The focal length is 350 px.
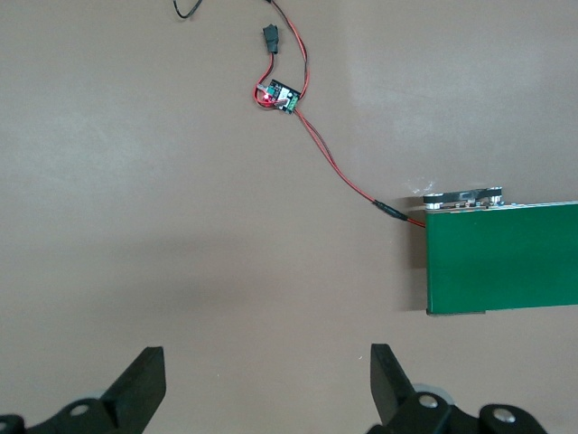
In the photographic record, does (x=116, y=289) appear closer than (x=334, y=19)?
No

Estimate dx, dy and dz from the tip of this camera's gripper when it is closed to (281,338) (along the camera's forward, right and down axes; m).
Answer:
(0.432, -0.008, 0.138)

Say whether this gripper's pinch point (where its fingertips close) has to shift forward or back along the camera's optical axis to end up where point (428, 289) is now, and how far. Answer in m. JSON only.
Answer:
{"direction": "forward", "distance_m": 0.349}

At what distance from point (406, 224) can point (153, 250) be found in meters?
0.417

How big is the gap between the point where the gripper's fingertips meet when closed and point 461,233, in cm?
41.2

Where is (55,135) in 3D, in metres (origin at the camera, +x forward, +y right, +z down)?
(0.558, -0.380, -0.138)

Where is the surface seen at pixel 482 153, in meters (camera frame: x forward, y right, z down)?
(0.540, 0.297, -0.105)

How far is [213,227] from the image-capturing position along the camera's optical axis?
22.52 inches

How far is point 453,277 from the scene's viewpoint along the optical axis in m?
0.499

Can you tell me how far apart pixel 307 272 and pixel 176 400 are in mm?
332

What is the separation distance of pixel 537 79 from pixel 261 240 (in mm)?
488

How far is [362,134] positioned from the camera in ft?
1.780

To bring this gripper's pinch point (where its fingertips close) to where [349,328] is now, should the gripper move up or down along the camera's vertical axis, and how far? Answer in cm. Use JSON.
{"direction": "down", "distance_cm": 11.9}

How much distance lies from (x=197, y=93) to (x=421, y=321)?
517 mm

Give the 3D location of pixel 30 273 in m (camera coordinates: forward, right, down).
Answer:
(0.594, -0.448, 0.090)

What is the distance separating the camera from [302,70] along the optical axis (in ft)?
1.744

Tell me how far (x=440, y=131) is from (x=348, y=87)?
0.517ft

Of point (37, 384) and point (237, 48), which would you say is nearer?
point (237, 48)

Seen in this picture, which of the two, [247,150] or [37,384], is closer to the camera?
[247,150]

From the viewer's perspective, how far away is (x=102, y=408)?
0.106 metres

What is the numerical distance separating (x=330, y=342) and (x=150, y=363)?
49.7cm

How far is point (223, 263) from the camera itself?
580mm

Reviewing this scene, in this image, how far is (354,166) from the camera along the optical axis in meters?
0.550

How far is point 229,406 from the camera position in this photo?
61.8cm

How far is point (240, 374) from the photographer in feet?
1.997
